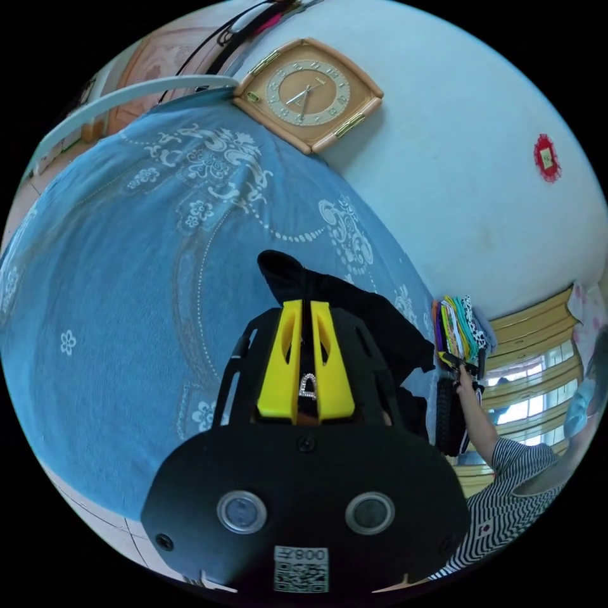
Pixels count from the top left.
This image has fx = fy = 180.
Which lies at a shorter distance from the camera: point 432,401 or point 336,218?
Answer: point 336,218
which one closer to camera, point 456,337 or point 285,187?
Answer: point 285,187
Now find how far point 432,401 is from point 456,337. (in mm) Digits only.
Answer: 459
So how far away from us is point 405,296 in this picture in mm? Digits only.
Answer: 772
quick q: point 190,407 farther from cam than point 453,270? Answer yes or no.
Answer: no
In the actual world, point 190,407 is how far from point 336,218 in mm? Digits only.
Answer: 601
